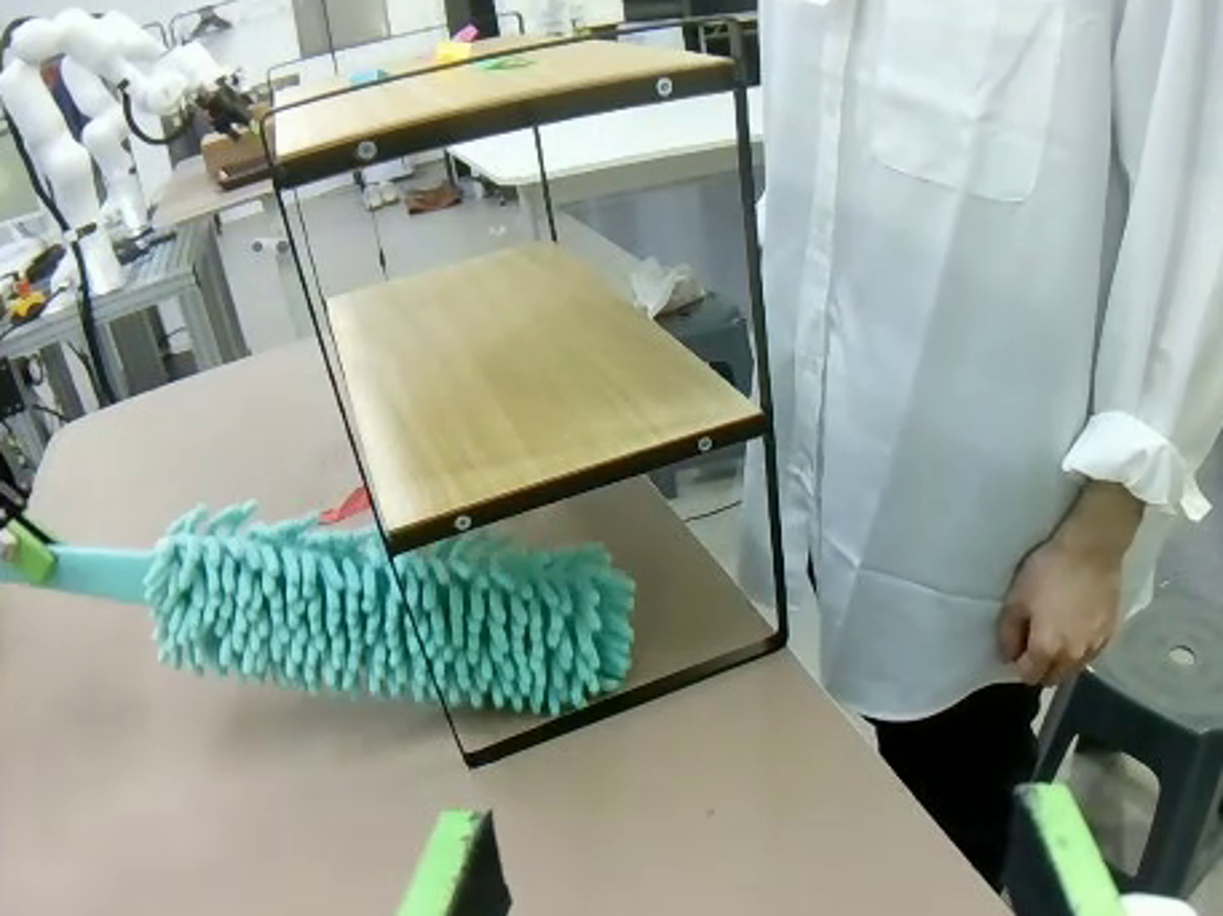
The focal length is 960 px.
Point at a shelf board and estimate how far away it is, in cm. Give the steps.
Pixel: (504, 387)
Edge pixels: (355, 429), (660, 329)
Apparent span = sqrt((660 - 355)**2 + (429 - 329)**2) = 321 px
Real span ~ 19.7 cm
Distance = focal length * real span / apparent span = 960 * 19.7 / 321 = 58.9 cm
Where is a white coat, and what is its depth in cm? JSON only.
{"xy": [1039, 129], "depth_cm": 51.1}
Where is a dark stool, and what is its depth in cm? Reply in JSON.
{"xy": [1181, 695], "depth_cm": 109.8}
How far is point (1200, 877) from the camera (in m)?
1.230
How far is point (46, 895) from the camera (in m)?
0.452
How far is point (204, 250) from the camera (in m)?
2.372
